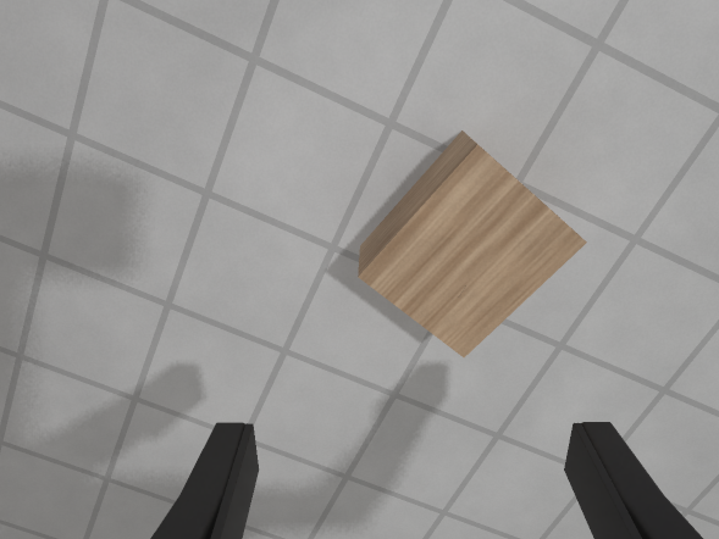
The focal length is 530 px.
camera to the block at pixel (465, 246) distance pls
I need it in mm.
163
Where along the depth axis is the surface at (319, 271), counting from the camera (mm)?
198
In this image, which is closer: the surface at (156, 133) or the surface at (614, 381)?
surface at (156, 133)
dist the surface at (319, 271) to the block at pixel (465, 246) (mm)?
60
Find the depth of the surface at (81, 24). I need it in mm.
168
